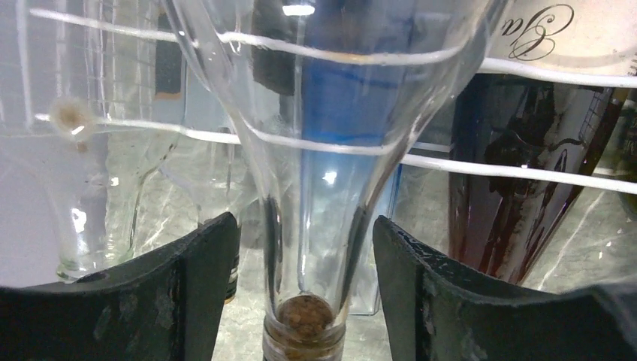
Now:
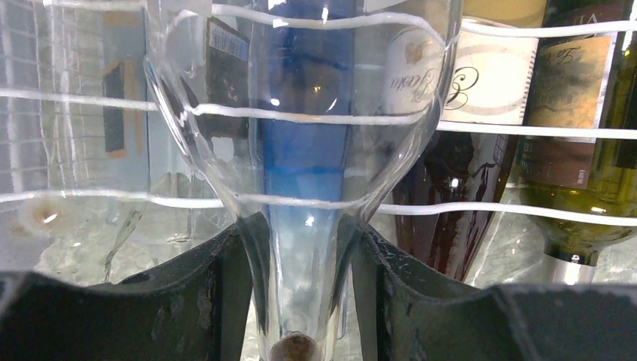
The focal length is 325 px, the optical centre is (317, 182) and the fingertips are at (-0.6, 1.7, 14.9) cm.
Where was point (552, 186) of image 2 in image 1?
out of view
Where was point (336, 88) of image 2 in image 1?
[383, 21]
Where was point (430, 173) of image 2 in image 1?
[495, 143]
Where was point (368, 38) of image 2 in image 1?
out of view
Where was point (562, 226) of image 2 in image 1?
out of view
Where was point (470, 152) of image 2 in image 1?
[550, 116]
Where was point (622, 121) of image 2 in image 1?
out of view
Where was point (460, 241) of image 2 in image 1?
[524, 228]
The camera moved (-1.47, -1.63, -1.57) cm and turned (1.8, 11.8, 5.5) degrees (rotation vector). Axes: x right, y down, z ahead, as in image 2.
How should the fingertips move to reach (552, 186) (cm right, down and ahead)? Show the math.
Same point in image 1: out of view, so can't triangulate
Depth by eye ~ 19.7 cm
Right of the camera ~ 14.4 cm
Down from the camera ~ 0.2 cm
Offset = (right, down, depth) - fingertips = (14.4, 0.2, 19.7) - (-0.6, 1.7, 14.9) = (15.0, -1.5, 4.8) cm
Between the fingers? no
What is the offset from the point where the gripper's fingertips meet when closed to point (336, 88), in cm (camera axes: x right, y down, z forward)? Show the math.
Same point in image 1: (383, 21)
Lens distortion: small
With the camera's turn undone = (383, 21) rotated by (-1.8, -11.8, -5.5) degrees = (300, 34)
Parallax in y = 34 - 88 = -54 px
Pixels from centre = 34 - 182 = -148 px
Depth = (focal length * move down - pixels from centre * move ahead) / parallax = (325 * (-1.63) - (-148) * (-1.57)) / (-54) = (-529.75 - 232.36) / (-54) = -762.11 / (-54) = 14.1 cm
Right of the camera = (x - centre x) * depth / focal length = (336 - 317) * 14.1 / 325 = 0.8 cm
Down from the camera = (y - centre y) * depth / focal length = (88 - 182) * 14.1 / 325 = -4.1 cm
Offset = (right, down, depth) - fingertips = (0.8, -4.1, 14.1) - (-0.6, 1.7, 14.9) = (1.4, -5.8, -0.8) cm
Between the fingers? no
